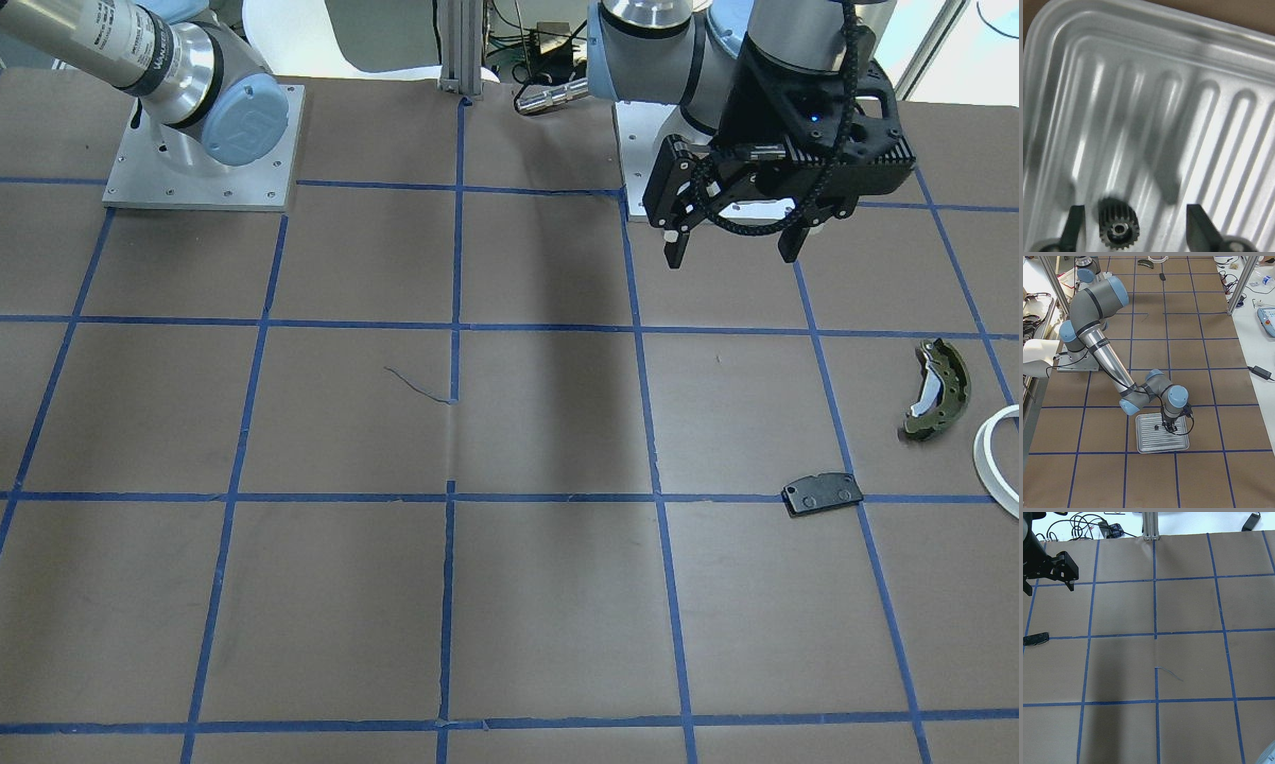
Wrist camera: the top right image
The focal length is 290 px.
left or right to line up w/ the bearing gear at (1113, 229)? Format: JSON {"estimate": "left"}
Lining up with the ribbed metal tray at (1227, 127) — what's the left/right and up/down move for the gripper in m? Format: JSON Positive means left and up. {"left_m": -0.048, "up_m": 0.051}
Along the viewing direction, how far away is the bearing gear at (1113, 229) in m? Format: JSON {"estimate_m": 0.156}
